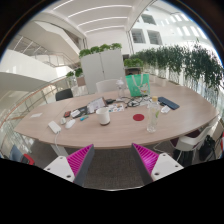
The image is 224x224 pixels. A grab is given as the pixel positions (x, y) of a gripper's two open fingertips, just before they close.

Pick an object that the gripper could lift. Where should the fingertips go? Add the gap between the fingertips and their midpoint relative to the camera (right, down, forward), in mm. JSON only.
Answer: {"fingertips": [[149, 100], [160, 104]], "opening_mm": 70, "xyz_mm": [225, -47, 425]}

